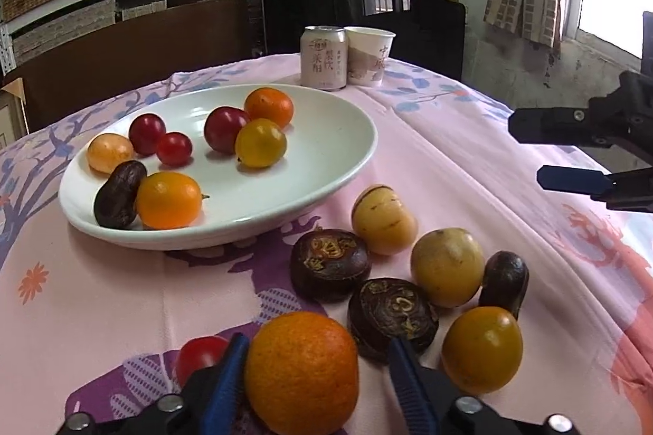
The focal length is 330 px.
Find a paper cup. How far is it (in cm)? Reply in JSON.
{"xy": [369, 46], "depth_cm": 36.6}
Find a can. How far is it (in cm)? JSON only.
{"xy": [322, 44], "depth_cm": 34.9}
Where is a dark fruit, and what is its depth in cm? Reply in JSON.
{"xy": [330, 263], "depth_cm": 15.6}
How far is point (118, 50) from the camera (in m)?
0.729
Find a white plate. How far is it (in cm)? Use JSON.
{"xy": [330, 134], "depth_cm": 26.8}
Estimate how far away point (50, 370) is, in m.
0.123
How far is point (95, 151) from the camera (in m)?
0.214
